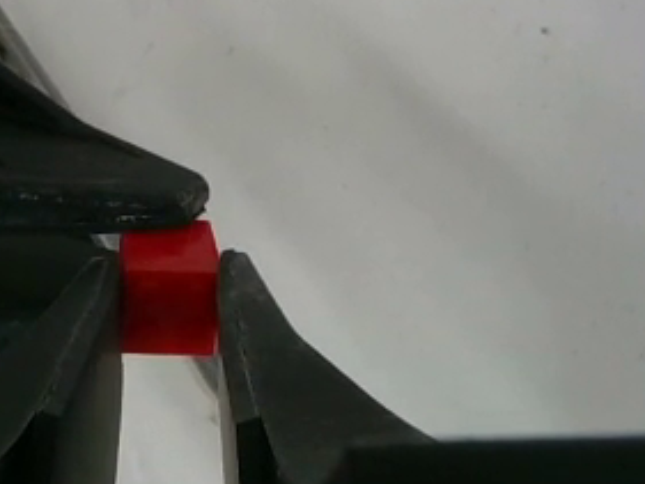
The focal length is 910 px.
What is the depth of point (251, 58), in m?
0.421
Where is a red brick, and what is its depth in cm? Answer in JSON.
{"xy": [168, 292], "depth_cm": 14.2}
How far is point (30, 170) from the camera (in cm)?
15.8
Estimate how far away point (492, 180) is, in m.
0.323
